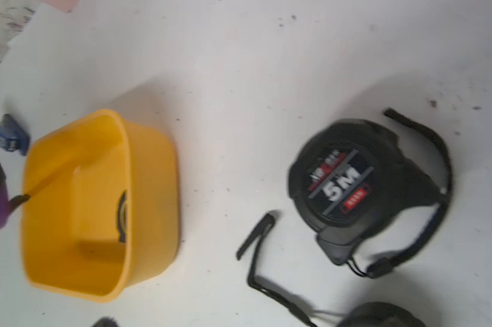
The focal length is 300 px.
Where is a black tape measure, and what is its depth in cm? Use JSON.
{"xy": [354, 181], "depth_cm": 16.6}
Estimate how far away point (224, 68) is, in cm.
28.3
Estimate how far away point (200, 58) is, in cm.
30.2
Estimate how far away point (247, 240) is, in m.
0.248
